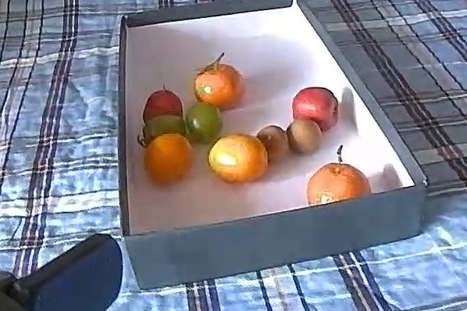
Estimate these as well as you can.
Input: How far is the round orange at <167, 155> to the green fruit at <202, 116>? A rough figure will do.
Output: about 2 inches
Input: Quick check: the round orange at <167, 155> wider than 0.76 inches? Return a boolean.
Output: true
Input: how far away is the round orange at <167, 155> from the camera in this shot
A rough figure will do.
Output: about 15 inches
